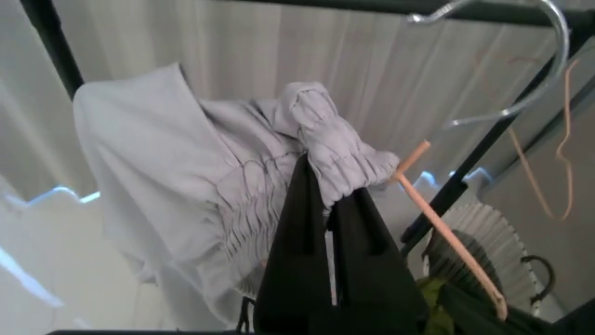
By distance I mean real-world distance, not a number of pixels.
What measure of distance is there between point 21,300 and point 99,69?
85.8 cm

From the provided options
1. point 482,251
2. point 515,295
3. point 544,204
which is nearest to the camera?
point 515,295

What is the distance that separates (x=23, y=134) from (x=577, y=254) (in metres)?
2.243

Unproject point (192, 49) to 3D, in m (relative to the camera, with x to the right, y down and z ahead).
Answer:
(-0.324, -0.375, 0.954)

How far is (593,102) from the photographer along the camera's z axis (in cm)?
115.6

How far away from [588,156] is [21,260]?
2.256 metres

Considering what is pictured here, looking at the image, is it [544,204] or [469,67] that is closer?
[469,67]

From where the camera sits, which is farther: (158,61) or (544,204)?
(544,204)

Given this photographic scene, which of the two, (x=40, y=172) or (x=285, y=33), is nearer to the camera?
(x=285, y=33)

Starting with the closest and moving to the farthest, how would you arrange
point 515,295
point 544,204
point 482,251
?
point 515,295 → point 482,251 → point 544,204

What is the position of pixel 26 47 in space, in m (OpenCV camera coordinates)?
(-0.777, -0.348, 0.866)

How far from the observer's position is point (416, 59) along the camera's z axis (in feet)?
3.527

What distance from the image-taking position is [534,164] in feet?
4.561

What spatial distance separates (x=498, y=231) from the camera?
3.362 ft

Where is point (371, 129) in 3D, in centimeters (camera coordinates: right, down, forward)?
(33.2, -16.8, 132.3)

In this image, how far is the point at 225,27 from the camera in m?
0.917

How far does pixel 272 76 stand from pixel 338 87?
24.8 centimetres

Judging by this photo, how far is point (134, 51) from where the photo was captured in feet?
3.070

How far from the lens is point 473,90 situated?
47.80 inches

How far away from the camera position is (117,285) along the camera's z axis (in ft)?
3.722

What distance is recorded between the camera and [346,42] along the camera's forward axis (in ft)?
3.244

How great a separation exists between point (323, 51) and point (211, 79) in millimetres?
391

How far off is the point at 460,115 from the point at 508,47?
0.317 metres
